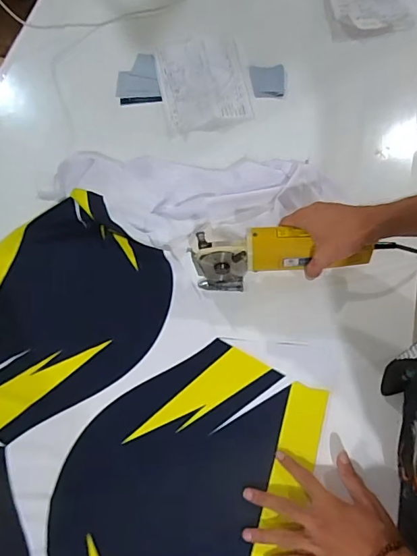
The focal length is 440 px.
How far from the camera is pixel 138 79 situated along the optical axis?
816 millimetres

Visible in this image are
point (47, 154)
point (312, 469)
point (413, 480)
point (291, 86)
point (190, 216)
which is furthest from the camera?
point (47, 154)

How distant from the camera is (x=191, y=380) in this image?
1.996 feet

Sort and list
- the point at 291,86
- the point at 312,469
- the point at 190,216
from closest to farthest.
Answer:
1. the point at 312,469
2. the point at 190,216
3. the point at 291,86

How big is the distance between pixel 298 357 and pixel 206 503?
223 millimetres

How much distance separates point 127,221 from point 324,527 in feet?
1.605

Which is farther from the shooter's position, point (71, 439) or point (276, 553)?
point (71, 439)

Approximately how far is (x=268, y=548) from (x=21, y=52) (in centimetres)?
91.2

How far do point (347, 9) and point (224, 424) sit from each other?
778 mm

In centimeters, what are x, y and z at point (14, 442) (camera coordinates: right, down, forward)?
(-25.8, 21.8, 57.9)

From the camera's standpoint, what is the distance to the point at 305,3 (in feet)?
2.801

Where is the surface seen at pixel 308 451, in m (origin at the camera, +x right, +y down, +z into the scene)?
(0.128, 0.223, 0.562)

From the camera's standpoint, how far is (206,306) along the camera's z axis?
0.640 m

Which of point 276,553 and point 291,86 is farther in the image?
point 291,86

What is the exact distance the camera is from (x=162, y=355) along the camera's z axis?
619mm

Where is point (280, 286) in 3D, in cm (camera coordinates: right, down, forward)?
(10.7, 1.3, 65.0)

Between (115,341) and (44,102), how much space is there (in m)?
0.512

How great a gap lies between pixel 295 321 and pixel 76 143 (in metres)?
0.560

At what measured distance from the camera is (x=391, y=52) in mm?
796

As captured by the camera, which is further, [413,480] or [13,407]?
[13,407]

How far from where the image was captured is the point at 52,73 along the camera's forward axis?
856mm

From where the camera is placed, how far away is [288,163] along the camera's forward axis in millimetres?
710

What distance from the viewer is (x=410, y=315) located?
618mm
